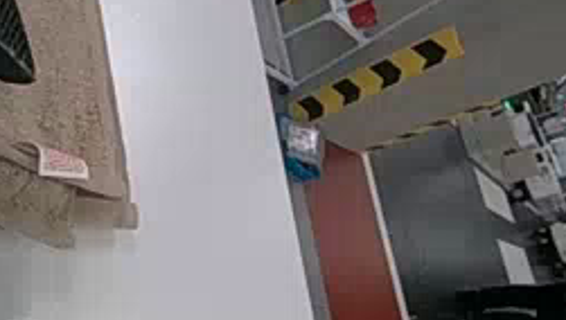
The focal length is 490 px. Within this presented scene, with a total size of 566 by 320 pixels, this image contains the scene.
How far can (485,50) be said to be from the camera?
7.130 ft

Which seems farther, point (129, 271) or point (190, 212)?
point (190, 212)

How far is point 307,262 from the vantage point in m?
2.20

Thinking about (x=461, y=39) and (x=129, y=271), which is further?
(x=461, y=39)

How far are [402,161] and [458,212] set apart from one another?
139.0 centimetres

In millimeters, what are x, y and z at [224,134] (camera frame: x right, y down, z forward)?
(-49, -21, 405)

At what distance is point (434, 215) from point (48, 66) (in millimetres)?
4242

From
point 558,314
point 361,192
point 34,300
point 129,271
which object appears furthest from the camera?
point 558,314

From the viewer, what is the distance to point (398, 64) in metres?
2.19

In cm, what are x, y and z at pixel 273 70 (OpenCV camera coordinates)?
(-4.9, -40.4, 229.5)

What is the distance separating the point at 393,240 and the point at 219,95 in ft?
9.73

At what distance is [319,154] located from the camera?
227.5 cm

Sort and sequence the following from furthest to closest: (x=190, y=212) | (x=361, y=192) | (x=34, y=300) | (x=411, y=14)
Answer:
(x=361, y=192) > (x=411, y=14) > (x=190, y=212) > (x=34, y=300)

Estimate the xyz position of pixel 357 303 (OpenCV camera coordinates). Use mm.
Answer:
(376, 737, 2513)

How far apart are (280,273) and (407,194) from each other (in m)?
3.50

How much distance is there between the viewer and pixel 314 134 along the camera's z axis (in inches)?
88.40

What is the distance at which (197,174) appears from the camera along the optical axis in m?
0.36

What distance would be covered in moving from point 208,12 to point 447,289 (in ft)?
12.62

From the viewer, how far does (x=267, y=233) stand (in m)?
0.41

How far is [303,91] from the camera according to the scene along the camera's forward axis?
7.890 feet

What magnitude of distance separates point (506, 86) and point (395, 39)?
71.2 centimetres

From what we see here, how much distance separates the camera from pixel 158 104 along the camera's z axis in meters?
0.35
